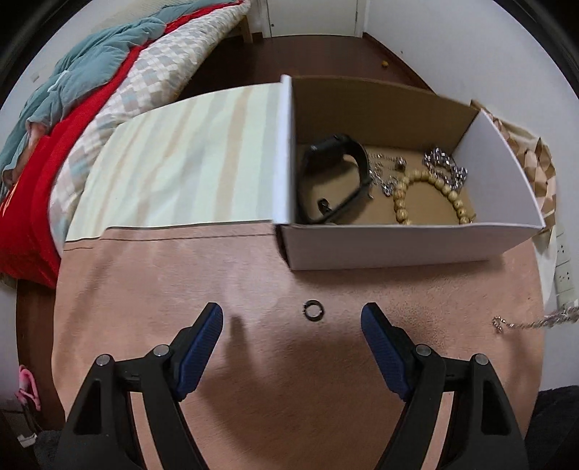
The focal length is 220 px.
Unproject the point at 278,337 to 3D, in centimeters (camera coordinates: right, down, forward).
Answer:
(-0.8, 5.9, 13.3)

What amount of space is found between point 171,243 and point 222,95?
20.9cm

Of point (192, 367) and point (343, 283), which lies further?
point (343, 283)

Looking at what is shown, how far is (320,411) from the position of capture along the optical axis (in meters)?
0.113

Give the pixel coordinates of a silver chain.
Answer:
(532, 321)

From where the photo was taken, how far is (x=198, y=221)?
16.5 centimetres

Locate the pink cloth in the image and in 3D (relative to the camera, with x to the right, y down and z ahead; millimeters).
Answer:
[163, 289], at (-98, 34, 147)

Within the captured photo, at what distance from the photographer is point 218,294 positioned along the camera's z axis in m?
0.144

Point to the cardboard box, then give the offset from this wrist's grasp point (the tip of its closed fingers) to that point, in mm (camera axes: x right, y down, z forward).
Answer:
[398, 246], offset (53, -34, -29)

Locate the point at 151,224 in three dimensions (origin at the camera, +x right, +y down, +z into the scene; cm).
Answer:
(-12.2, -1.8, 16.6)

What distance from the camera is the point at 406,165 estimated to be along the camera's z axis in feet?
0.569

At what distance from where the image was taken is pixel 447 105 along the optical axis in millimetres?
123

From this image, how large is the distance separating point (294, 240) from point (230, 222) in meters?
0.085

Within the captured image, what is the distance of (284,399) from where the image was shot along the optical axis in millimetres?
118

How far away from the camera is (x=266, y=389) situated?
0.395 ft

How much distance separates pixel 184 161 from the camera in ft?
0.619

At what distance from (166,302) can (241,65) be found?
158.6 centimetres

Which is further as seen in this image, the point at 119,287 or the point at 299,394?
the point at 119,287

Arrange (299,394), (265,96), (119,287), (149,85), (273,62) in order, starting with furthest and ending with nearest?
(273,62) → (149,85) → (265,96) → (119,287) → (299,394)

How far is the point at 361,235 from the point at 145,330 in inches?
6.47
